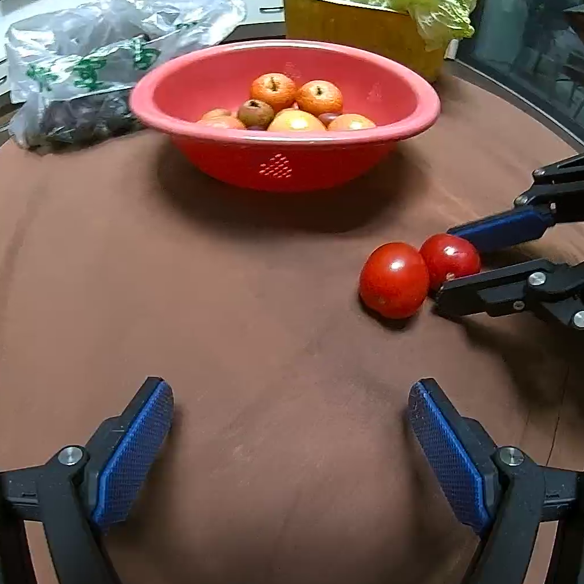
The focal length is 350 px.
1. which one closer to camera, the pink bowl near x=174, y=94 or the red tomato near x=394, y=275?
the red tomato
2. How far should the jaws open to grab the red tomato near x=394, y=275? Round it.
roughly 3 cm
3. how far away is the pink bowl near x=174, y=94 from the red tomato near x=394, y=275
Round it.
roughly 20 cm
